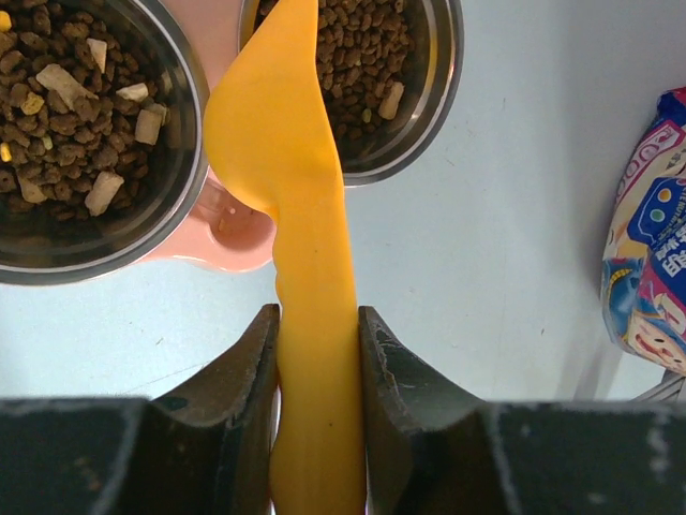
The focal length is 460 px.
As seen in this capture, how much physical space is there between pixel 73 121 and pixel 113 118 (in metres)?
0.02

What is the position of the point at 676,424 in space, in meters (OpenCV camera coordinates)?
(0.024, 0.012, 0.033)

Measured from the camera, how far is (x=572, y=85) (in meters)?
0.40

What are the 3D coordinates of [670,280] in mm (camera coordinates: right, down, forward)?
(241, 17, 343)

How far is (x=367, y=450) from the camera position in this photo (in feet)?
0.34

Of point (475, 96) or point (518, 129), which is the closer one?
point (475, 96)

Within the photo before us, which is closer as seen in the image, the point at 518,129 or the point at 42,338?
the point at 42,338

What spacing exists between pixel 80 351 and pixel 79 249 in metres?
0.09

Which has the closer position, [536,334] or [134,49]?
[134,49]

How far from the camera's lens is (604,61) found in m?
0.41

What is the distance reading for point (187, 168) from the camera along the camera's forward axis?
0.691 feet

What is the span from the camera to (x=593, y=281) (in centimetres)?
54.1

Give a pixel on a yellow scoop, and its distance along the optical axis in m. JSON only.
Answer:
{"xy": [286, 140], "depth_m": 0.144}

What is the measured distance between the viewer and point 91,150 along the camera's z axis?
202mm

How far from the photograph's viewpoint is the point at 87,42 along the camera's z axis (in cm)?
19.1

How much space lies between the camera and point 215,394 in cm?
7.8

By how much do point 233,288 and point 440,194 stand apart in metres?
0.18
